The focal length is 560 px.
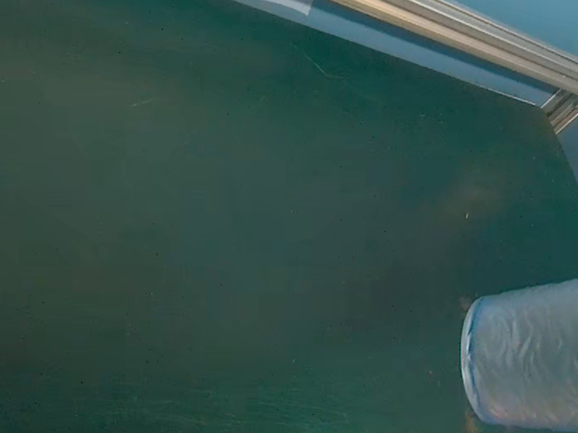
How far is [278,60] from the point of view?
20.54 inches

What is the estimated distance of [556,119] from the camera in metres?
0.75

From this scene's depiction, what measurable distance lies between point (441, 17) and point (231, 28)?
0.662ft

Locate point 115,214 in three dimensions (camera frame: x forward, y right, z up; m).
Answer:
(0.375, -0.100, -0.001)

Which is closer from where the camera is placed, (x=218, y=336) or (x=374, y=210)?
(x=218, y=336)

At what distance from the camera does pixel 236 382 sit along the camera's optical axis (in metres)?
0.35

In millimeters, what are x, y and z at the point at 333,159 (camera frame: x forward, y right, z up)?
(488, 43, 43)

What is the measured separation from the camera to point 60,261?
0.34 m

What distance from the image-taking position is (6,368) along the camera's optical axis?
306 millimetres

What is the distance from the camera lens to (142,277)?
36.0cm

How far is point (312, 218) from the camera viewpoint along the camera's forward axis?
44.3cm

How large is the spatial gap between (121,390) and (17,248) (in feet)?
0.30

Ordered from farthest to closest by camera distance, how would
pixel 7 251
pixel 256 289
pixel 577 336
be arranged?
pixel 256 289
pixel 7 251
pixel 577 336

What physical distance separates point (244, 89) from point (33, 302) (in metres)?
0.23

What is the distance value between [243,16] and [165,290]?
27.2 centimetres

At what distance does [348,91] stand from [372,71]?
55 millimetres

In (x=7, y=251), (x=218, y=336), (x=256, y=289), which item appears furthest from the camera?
(x=256, y=289)

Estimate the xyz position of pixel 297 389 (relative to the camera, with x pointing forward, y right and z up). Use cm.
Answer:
(36.3, 0.9, -10.6)

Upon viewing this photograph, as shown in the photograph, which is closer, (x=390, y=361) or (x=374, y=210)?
(x=390, y=361)

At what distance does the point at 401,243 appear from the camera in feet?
1.55

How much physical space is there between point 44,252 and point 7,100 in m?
0.10

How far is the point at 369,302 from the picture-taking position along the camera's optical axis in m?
0.42
